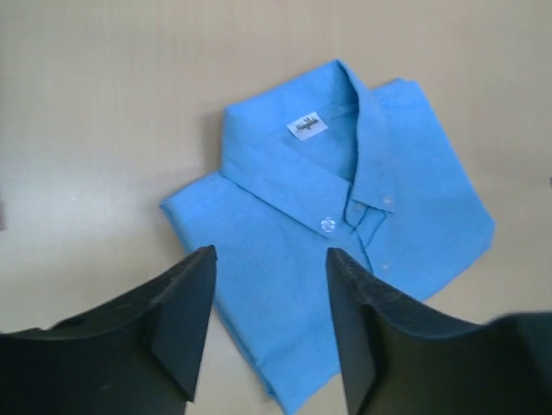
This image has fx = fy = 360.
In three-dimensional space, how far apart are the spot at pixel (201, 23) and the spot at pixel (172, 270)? 24.5 centimeters.
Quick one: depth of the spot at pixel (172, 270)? 11.5 centimeters.
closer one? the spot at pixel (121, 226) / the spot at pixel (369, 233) The spot at pixel (121, 226).
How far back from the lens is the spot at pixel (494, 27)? 44.4 centimeters.
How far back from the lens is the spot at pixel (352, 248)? 30.0 centimeters.
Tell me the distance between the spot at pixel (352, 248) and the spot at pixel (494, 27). 36.2 centimeters.
